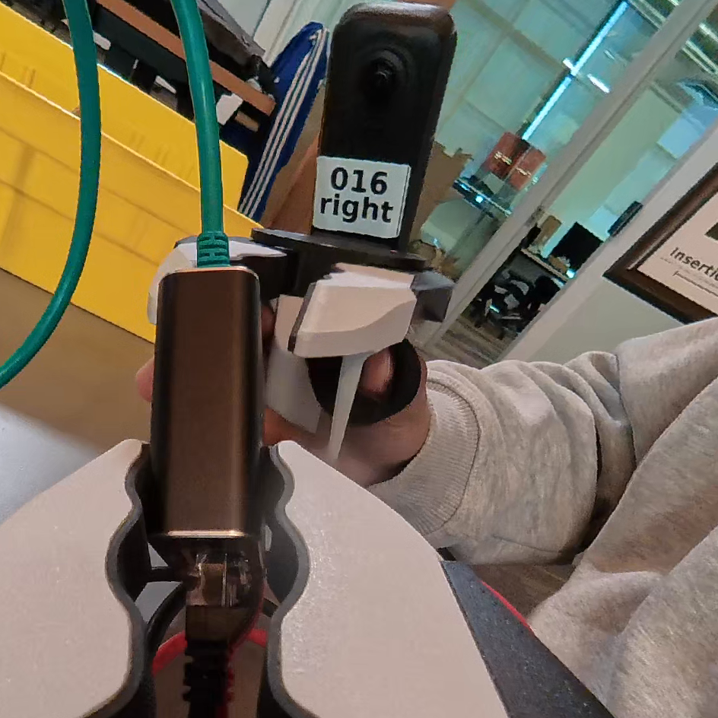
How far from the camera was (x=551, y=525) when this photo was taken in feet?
1.296

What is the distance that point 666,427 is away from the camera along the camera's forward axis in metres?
0.399

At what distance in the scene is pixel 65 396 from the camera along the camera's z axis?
0.296 meters

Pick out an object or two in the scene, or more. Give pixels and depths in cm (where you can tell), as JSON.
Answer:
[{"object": "black switch", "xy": [200, 398], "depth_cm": 11.6}, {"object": "black cord", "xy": [196, 715]}, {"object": "green ethernet cord", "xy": [204, 122]}]

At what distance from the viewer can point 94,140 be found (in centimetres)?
18.6

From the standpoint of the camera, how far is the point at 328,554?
0.300 feet

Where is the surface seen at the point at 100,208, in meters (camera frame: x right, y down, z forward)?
(-0.151, -0.085, 0.354)

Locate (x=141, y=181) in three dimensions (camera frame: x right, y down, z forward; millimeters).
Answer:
(-124, -95, 349)

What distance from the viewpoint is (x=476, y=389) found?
37.9 centimetres

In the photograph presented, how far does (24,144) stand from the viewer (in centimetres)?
33.0

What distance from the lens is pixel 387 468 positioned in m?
0.299
